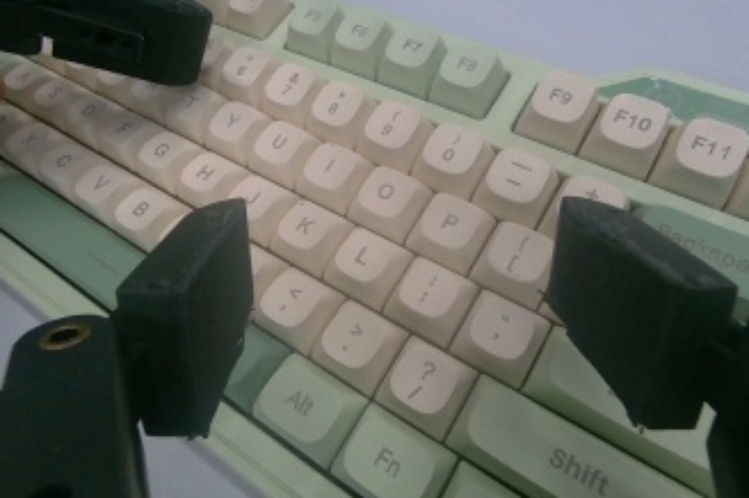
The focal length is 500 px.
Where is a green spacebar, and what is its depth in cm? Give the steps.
Position in the image: (74, 243)
Edges: (41, 259), (77, 209)
Apparent size = √((77 − 41)² + (259 − 209)²) = 62 px
True size ≈ 1.8 cm
Distance = focal length × true size / apparent size = 500 × 1.8 / 62 = 14.5 cm
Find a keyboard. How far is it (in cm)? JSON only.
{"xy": [403, 142], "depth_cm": 13.8}
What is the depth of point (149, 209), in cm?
14.4
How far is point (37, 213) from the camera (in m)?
0.15
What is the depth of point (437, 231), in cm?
12.7
